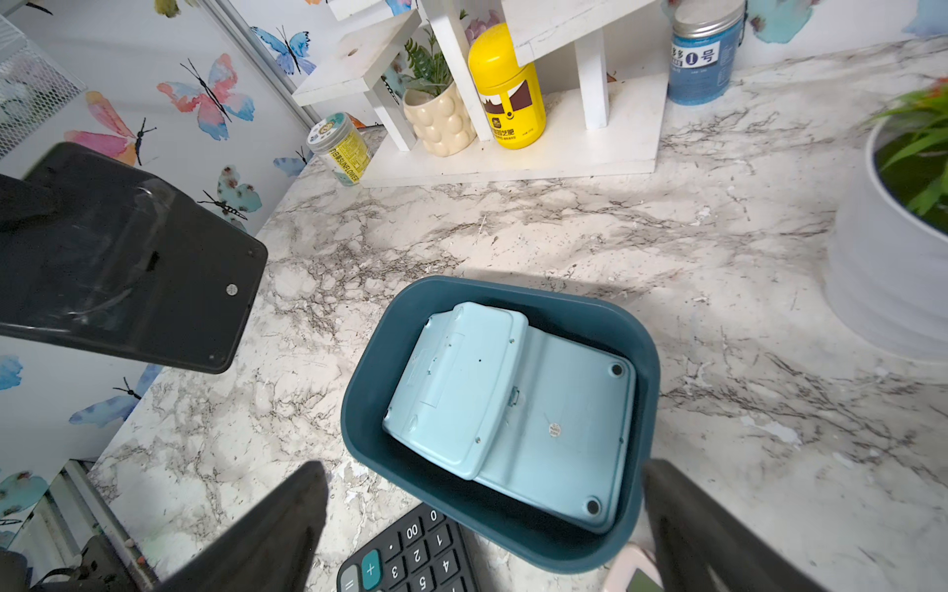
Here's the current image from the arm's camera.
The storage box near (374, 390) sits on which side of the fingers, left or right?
left
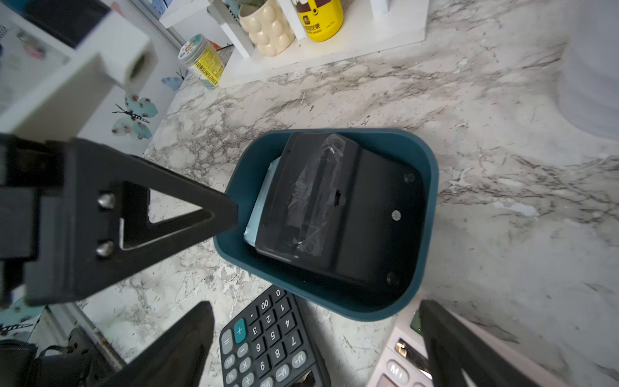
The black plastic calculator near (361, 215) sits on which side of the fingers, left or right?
right
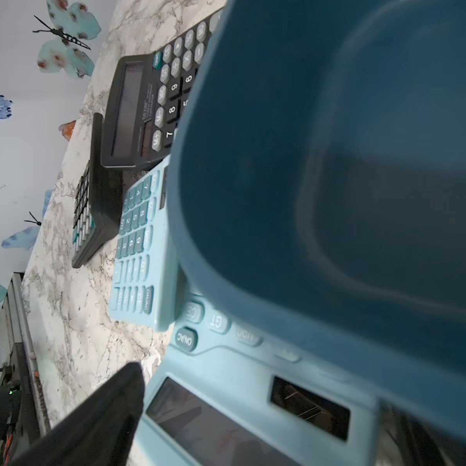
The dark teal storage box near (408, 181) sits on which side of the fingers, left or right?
right
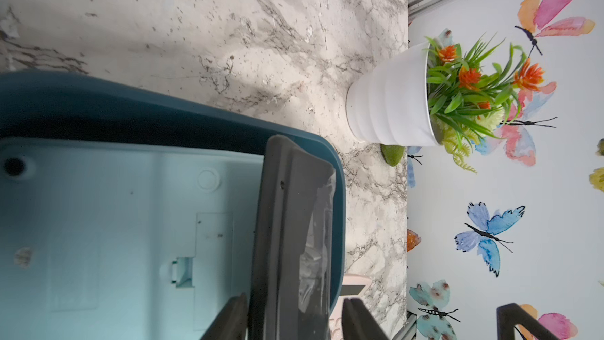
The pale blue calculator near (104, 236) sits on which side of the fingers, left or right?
left
